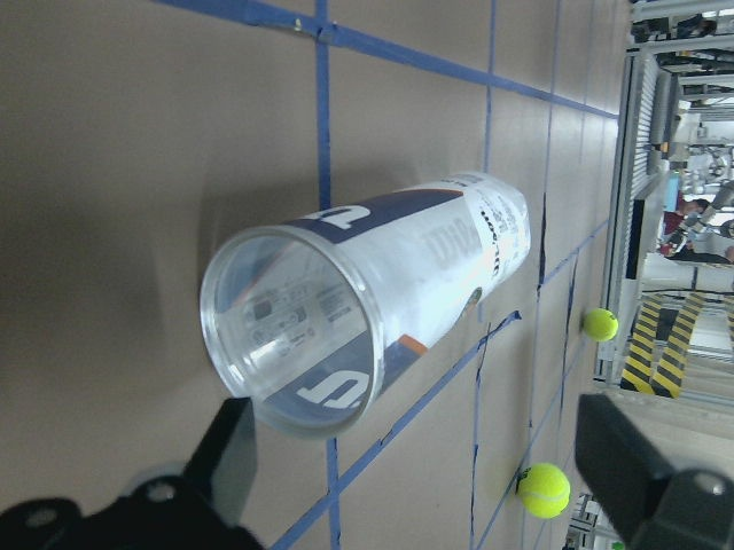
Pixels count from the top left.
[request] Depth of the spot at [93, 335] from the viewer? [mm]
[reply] 164mm
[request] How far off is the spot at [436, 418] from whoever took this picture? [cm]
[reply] 42cm
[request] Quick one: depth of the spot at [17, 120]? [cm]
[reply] 14cm
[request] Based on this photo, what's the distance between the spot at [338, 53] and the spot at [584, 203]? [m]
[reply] 0.73m
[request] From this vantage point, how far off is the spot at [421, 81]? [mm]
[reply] 337mm
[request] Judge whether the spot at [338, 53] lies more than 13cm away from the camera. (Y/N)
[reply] Y
